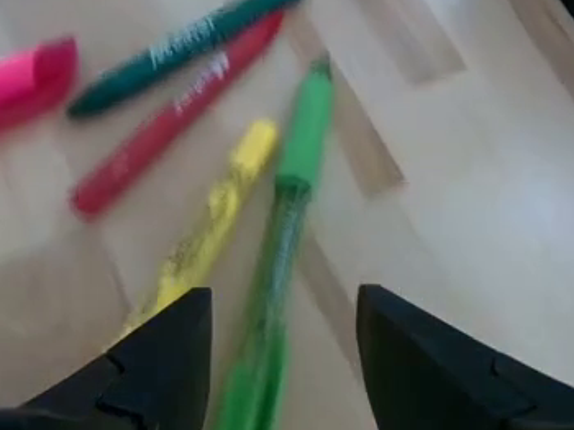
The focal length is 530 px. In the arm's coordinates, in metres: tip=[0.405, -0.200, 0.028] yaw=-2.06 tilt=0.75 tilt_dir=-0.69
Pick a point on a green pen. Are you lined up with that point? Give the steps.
Green pen: at (277, 240)
Spot straight below the gripper: (263, 333)
Gap right in the image: about 0.004 m
Gap up in the image: about 0.025 m
Image right, in the arm's axes = (cos(yaw), sin(yaw)) = (cos(-2.06), sin(-2.06)) = (-0.470, -0.883)
Image up, in the arm's axes = (-sin(yaw), cos(yaw)) = (0.883, -0.470)
Move = gap right * image right + gap up * image up = 0.004 * (-0.470, -0.883) + 0.025 * (0.883, -0.470) = (0.020, -0.015) m
Goal = tip + move = (0.405, -0.200) + (0.020, -0.015) = (0.425, -0.215) m
Distance to move = sqrt(0.020^2 + (-0.015)^2) = 0.025 m
Lined up (within 0.02 m)? 0.025 >= 0.02, so no
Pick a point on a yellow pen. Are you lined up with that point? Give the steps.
Yellow pen: at (205, 224)
Spot straight below the gripper: (263, 333)
Gap right in the image: about -0.015 m
Gap up in the image: about 0.027 m
Image right, in the arm's axes = (cos(yaw), sin(yaw)) = (cos(-2.06), sin(-2.06)) = (-0.470, -0.883)
Image up, in the arm's axes = (-sin(yaw), cos(yaw)) = (0.883, -0.470)
Move = gap right * image right + gap up * image up = -0.015 * (-0.470, -0.883) + 0.027 * (0.883, -0.470) = (0.031, 0.001) m
Goal = tip + move = (0.405, -0.200) + (0.031, 0.001) = (0.436, -0.199) m
Distance to move = sqrt(0.031^2 + 0.001^2) = 0.031 m
Lined up (within 0.02 m)? 0.031 >= 0.02, so no
